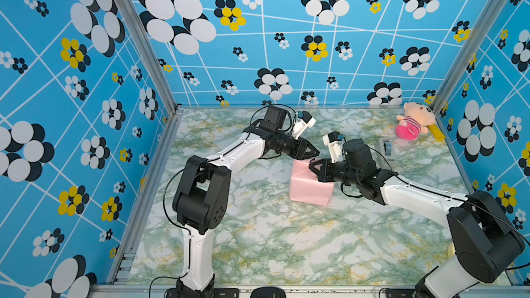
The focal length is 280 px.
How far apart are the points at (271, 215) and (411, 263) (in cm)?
44.9
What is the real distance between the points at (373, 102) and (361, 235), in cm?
62.2
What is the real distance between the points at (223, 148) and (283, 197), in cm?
32.1
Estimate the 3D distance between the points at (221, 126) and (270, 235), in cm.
51.3
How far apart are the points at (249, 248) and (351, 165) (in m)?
0.417
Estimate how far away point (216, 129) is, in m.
1.146
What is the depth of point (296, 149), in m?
0.826
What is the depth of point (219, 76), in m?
1.151
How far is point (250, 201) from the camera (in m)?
0.951
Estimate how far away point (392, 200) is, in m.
0.627
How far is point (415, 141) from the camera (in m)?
1.106
